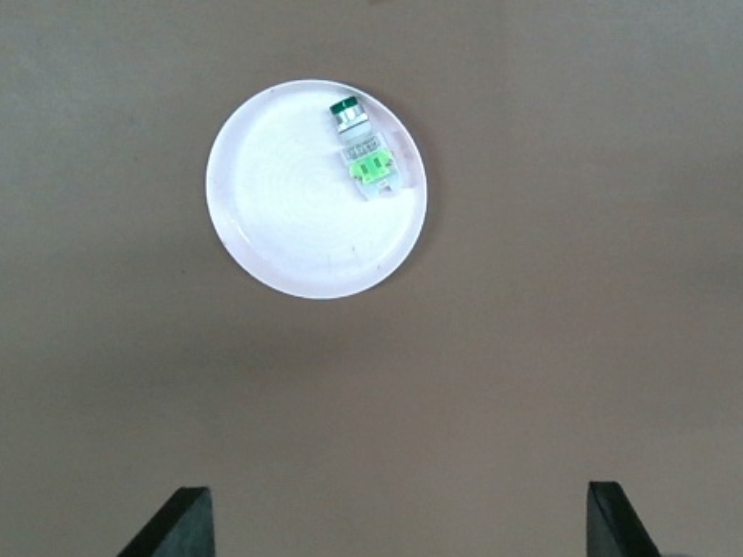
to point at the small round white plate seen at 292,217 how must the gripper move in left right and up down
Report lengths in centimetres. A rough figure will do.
12 to the left, then 6 up

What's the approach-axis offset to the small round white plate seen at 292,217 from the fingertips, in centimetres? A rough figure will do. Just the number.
39

